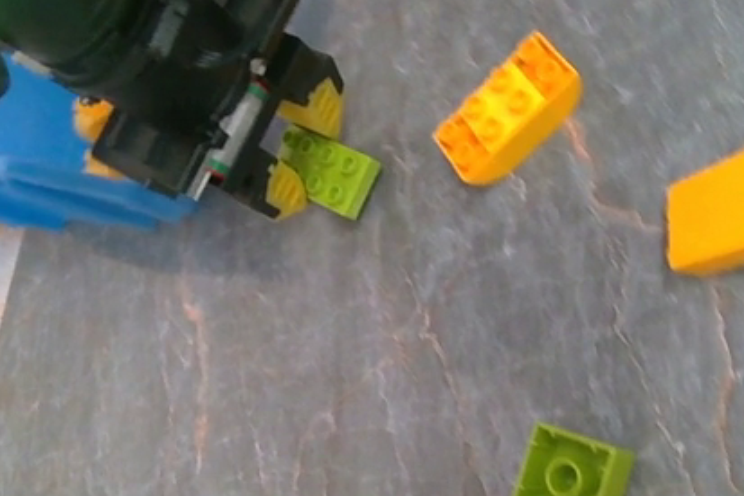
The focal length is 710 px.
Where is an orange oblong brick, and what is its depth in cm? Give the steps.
Position in the image: (728, 211)
Opposite edges: (725, 159), (733, 267)
Size in pixels = √((733 - 725)² + (267 - 159)²) = 108 px
Real size ≈ 3.6 cm
Distance from the camera = focal length · real size / size in pixels = 710 · 3.6 / 108 = 23.7 cm
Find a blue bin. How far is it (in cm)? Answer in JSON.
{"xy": [11, 174], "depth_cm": 38.7}
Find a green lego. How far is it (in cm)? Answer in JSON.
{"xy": [573, 477], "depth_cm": 25.1}
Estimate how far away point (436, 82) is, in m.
0.356
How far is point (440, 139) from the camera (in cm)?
31.6
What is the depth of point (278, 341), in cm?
38.4
